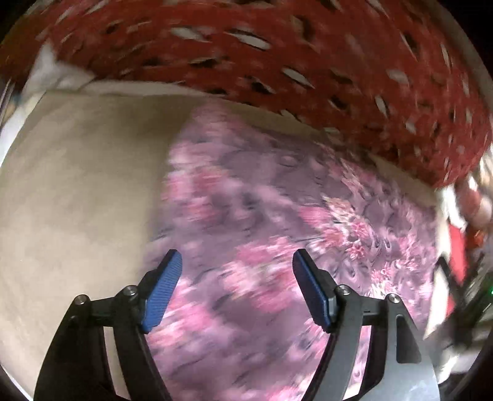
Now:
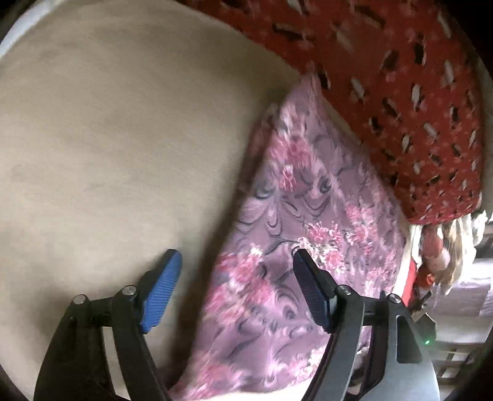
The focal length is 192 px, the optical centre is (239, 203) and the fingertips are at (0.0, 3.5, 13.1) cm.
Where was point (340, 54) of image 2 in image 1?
[256, 54]
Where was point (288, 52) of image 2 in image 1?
[218, 80]
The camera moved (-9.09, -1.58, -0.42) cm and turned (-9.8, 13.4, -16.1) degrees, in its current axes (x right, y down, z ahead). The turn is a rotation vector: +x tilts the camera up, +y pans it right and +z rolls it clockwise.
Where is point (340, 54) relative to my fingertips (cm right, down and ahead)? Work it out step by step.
Match in image 1: (256, 54)
Lens distortion: too large to triangulate
Depth ≈ 16.0 cm
Right of the camera ≈ 12.7 cm
Down from the camera ≈ -18.8 cm
From the fingertips = (right, down, depth) - fingertips = (12.7, -18.8, 16.0) - (0.0, 3.5, 13.1) = (12.7, -22.3, 2.9) cm
Between the fingers? no
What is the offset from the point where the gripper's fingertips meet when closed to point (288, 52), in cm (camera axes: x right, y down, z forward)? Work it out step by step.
Match in image 1: (218, 80)
Lens distortion: too large to triangulate
Depth ≈ 19.1 cm
Right of the camera ≈ 6.6 cm
Down from the camera ≈ -20.1 cm
From the fingertips = (right, down, depth) - fingertips = (6.6, -20.1, 19.1) - (0.0, 3.5, 13.1) = (6.6, -23.6, 6.0) cm
Between the fingers? no
